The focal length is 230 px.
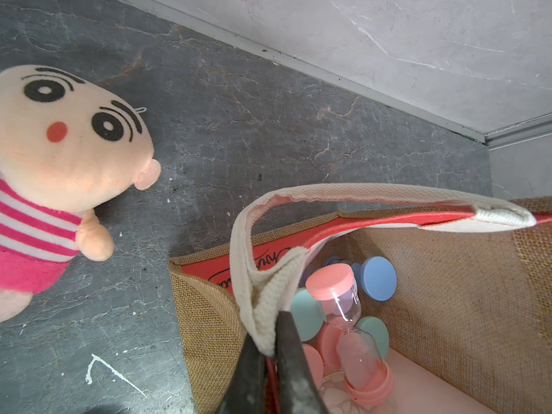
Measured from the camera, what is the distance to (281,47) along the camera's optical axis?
34.6 centimetres

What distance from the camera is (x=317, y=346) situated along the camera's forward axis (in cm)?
22.1

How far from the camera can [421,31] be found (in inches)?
12.59

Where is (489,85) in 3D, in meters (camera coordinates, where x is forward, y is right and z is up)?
(0.421, 0.391, 0.209)

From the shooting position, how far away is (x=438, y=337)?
0.759ft

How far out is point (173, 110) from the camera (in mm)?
279

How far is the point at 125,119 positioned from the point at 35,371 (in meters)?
0.230

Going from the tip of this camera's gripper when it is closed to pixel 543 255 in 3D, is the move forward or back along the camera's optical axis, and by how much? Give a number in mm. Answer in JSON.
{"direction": "forward", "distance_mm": 54}

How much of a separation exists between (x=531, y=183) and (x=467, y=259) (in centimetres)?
56.3

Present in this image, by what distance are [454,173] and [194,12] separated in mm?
566

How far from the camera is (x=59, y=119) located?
16.2 centimetres

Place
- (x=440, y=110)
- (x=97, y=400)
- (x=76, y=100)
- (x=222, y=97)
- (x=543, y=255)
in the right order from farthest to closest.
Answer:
1. (x=440, y=110)
2. (x=222, y=97)
3. (x=97, y=400)
4. (x=76, y=100)
5. (x=543, y=255)

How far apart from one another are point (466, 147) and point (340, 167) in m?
0.380

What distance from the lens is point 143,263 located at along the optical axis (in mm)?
254

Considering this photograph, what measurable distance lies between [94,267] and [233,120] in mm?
224

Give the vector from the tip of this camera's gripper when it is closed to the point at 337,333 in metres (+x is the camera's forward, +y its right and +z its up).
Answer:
(0.128, 0.059, -0.065)

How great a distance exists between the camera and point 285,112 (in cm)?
34.4

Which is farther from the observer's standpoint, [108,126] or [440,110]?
[440,110]

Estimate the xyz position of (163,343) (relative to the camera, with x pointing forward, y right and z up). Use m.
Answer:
(0.256, -0.123, -0.139)

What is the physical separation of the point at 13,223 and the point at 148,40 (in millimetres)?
231

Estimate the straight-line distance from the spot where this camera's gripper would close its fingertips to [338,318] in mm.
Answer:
149

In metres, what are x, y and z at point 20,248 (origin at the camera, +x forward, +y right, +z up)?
(0.169, -0.189, -0.028)

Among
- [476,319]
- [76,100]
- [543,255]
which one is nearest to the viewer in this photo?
[543,255]

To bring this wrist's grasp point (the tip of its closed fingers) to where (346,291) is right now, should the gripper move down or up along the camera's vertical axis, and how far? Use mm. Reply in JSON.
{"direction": "down", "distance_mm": 25}

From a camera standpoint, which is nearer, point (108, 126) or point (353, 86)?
point (108, 126)

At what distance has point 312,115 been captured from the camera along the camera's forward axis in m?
0.365
